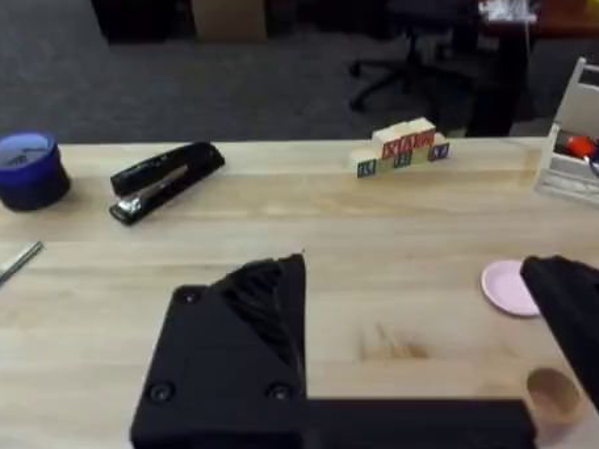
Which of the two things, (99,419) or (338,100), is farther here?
(338,100)

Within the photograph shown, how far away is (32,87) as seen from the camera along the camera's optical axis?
289.4cm

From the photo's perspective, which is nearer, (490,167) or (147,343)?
(147,343)

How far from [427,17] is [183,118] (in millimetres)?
1342

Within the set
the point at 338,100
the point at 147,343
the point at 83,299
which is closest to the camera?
the point at 147,343

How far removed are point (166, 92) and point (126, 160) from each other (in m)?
2.26

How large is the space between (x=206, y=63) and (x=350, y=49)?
957 millimetres

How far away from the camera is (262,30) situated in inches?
133.37

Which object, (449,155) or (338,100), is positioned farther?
(338,100)

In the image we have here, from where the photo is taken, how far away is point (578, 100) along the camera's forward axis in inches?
26.51

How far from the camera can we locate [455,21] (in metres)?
2.25

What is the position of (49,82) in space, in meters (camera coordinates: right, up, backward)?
(-1.528, 0.870, -2.956)

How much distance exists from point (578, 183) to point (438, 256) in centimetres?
25.8

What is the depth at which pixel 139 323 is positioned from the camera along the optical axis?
530 mm

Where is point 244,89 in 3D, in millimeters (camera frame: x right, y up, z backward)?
(-321, 795, -2842)

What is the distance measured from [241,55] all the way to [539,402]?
3113mm

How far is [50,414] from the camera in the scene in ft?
1.50

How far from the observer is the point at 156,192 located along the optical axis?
66.9cm

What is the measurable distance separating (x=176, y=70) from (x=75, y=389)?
2.87 metres

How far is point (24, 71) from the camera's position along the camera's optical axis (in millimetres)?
3068

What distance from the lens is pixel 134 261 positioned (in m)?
0.60

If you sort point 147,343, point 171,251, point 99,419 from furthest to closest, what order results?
point 171,251
point 147,343
point 99,419

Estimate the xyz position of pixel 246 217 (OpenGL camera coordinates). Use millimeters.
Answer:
(-72, 10, -651)
